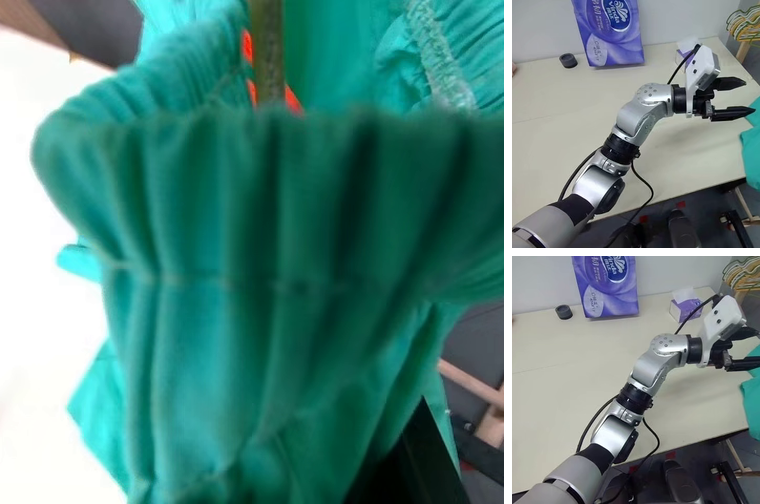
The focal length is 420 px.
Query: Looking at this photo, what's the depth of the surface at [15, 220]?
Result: 372 mm
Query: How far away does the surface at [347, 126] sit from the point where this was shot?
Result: 46 mm
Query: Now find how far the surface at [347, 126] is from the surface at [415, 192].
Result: 11 mm
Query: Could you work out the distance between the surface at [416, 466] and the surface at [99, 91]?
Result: 81 mm
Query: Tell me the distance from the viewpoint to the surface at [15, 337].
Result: 319 mm
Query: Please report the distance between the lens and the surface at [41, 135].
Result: 53 mm
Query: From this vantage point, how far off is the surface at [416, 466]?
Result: 59 mm
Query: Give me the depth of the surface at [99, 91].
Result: 76 mm
